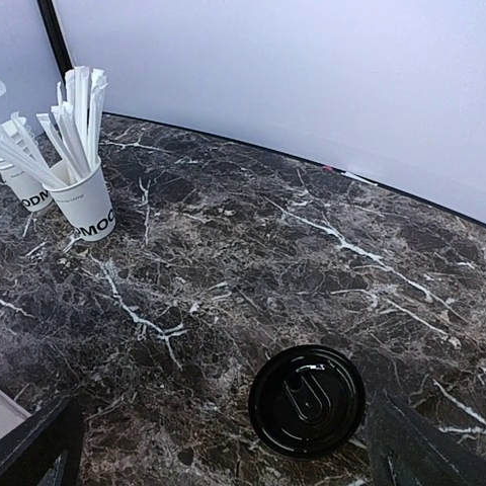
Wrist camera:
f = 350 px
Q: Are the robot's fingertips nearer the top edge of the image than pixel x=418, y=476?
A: Yes
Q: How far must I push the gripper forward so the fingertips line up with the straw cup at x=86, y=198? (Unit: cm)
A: About 35.5 centimeters
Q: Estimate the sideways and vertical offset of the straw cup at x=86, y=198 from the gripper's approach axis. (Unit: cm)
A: Left: 18.4 centimeters / down: 4.7 centimeters
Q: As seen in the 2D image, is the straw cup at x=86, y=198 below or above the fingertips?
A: Above
